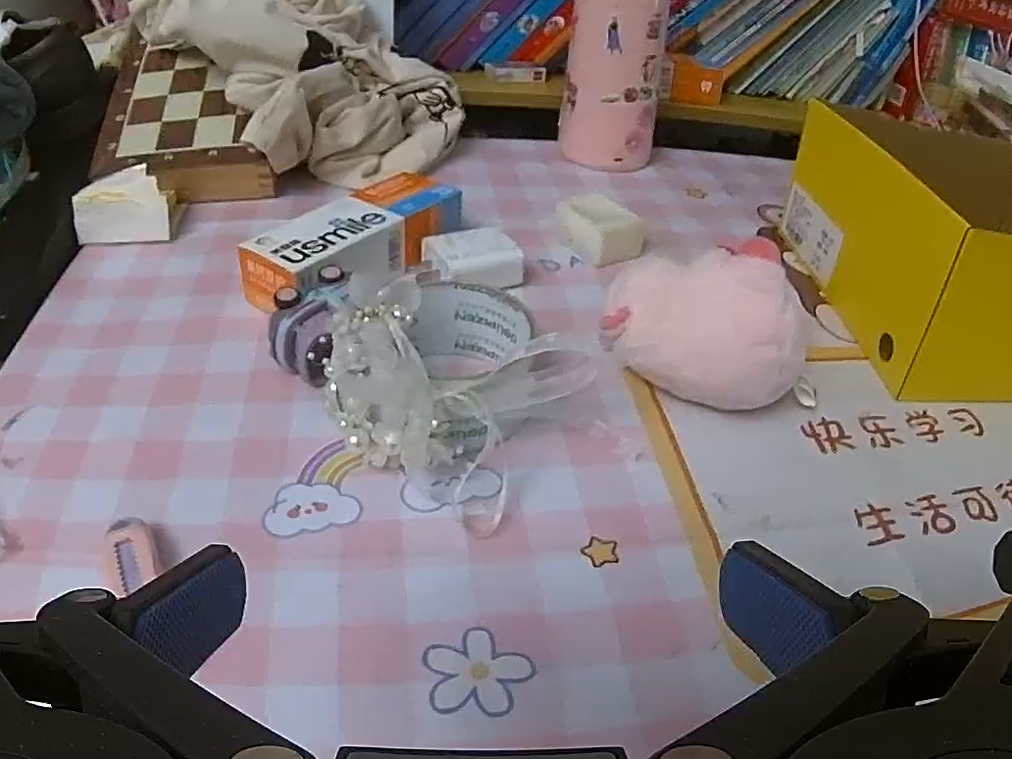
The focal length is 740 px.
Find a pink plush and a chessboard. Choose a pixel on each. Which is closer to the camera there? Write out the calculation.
Pink plush: pixel (714, 330), depth: about 33.6 cm
Chessboard: pixel (169, 123), depth: about 51.5 cm
Depths: 33.6 < 51.5
Answer: pink plush
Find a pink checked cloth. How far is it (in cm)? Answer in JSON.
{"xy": [141, 397], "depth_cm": 35.7}
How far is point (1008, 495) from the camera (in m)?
0.331
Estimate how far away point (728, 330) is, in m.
0.333
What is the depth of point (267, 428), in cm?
34.7
